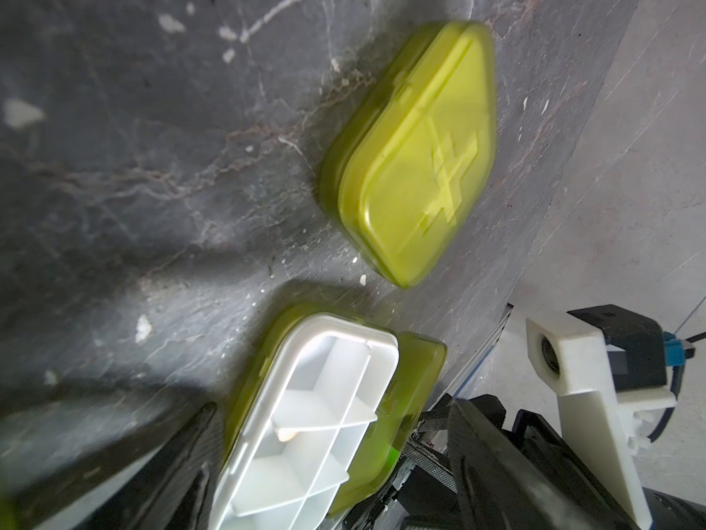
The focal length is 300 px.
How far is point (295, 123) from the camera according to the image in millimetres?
75

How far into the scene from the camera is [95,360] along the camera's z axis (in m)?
0.063

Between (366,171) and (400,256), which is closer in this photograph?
(366,171)

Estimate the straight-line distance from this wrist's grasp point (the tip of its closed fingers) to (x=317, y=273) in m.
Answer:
0.046

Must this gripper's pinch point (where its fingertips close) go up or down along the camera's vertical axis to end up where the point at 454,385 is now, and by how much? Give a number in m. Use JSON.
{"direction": "down", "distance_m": 0.118}

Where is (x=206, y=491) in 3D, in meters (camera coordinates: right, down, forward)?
(-0.042, 0.060, 0.084)

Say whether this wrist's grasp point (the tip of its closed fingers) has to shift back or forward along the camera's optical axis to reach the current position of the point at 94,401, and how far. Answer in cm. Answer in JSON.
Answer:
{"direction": "back", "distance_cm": 3.0}

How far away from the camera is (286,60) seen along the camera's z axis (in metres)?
0.066

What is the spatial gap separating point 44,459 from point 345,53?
11.5 cm

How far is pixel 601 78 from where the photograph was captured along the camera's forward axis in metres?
0.309

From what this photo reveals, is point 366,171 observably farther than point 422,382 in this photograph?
No

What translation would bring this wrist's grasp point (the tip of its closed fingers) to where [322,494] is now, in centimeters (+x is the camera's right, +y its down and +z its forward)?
(-0.8, 4.4, 3.1)

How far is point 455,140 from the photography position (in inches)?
3.74

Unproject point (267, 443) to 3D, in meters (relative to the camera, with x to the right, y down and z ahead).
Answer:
(-0.032, 0.062, 0.111)

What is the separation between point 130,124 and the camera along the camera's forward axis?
5.0 cm

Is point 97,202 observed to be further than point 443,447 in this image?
No

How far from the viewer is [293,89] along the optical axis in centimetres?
7.0

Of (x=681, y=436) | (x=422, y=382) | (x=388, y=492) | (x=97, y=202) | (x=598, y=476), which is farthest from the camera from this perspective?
(x=681, y=436)

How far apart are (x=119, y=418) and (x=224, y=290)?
39 millimetres

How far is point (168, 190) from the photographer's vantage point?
0.194 ft

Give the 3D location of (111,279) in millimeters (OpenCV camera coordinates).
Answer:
(-50, 3, 58)

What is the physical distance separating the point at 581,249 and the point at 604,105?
0.582 ft

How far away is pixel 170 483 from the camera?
2.54 inches

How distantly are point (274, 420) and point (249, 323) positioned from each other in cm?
3.2

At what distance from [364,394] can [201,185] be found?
10.2 centimetres

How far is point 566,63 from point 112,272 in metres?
0.284

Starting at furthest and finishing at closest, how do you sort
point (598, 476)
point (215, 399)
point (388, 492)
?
point (388, 492) > point (598, 476) > point (215, 399)
